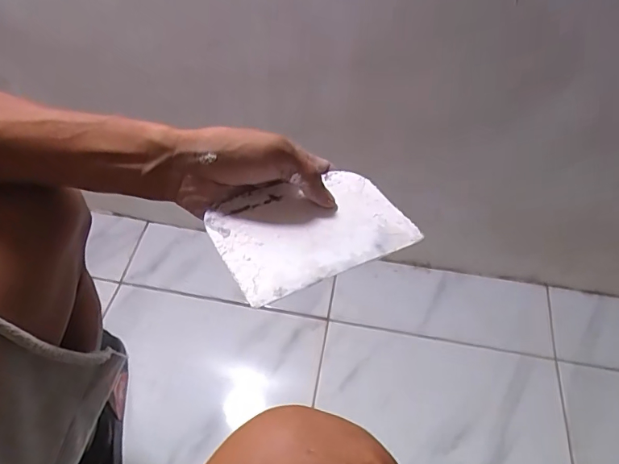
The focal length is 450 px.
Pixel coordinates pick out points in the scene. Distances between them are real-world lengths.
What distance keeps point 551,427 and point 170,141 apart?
2.357 feet

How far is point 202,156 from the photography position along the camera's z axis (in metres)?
0.30

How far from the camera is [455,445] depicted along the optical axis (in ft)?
2.27

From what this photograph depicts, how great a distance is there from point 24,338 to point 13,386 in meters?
0.04

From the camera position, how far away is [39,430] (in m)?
0.36

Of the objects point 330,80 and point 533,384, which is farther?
point 533,384

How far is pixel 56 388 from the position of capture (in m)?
0.37

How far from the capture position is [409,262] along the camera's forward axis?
862mm

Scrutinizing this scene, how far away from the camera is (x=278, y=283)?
11.34 inches

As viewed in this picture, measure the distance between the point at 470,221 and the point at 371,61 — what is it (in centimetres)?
41.1

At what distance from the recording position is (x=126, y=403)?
0.70m

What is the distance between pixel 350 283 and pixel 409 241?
19.43 inches

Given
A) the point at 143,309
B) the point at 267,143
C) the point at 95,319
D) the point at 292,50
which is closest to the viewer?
the point at 267,143

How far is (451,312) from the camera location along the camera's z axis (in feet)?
2.67

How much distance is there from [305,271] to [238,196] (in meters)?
0.08

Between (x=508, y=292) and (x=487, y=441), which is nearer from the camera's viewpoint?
(x=487, y=441)

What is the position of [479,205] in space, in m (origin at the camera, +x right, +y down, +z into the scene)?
(0.303, -0.048, 0.801)

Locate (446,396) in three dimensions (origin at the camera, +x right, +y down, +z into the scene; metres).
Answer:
(0.223, 0.269, 0.735)

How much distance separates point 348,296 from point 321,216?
498 mm

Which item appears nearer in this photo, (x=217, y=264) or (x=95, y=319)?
(x=95, y=319)

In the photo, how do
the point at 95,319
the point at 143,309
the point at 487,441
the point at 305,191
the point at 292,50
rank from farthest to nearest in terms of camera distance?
the point at 143,309
the point at 487,441
the point at 292,50
the point at 95,319
the point at 305,191

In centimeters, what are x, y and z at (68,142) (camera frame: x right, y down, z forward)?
(-16.1, -6.0, 30.1)

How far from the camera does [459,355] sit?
2.538 feet
